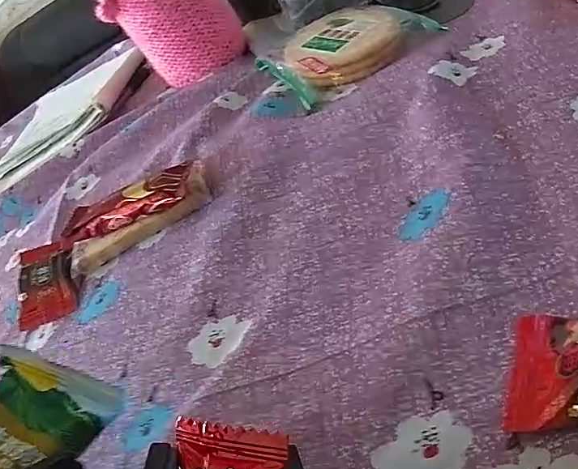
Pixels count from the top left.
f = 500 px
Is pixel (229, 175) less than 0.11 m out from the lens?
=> No
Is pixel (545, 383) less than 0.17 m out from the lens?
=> Yes
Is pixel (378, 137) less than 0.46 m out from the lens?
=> Yes
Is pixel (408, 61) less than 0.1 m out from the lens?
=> No
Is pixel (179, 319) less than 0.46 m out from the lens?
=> Yes
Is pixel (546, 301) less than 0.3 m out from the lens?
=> Yes
